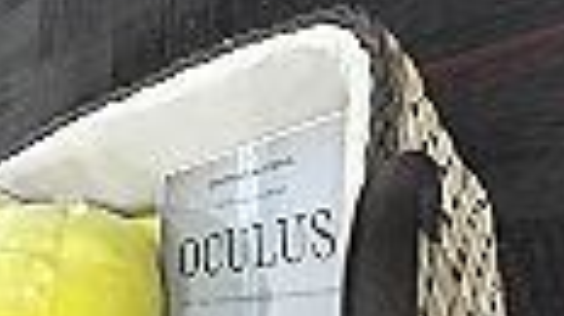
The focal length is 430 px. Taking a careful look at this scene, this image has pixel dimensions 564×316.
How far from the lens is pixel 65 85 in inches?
46.99

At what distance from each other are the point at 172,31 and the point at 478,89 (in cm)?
69.0

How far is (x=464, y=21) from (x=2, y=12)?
157.3 centimetres

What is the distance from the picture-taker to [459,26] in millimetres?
658

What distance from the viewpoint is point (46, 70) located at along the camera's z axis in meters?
1.267

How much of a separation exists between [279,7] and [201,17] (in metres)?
0.210

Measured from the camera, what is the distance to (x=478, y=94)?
2.034 feet

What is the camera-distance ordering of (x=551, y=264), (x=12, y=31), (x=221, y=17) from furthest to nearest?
1. (x=12, y=31)
2. (x=221, y=17)
3. (x=551, y=264)

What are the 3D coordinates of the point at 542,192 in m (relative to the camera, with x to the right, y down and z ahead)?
(0.334, 0.044, 0.550)

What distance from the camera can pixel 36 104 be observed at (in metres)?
1.248

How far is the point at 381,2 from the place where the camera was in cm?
73.7

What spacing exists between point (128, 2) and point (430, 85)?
0.835 metres

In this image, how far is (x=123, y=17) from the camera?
44.22 inches

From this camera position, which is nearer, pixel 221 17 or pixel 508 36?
pixel 508 36

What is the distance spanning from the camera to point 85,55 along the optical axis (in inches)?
46.36

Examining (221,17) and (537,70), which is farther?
(221,17)

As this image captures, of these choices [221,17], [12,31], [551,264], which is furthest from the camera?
[12,31]

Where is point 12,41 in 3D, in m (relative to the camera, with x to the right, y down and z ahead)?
(-0.910, -0.393, 1.426)

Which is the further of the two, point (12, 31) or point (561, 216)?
point (12, 31)

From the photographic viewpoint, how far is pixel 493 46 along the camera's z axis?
62.5 cm

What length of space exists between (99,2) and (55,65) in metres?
0.229

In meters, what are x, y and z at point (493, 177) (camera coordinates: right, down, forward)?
(0.287, 0.027, 0.583)
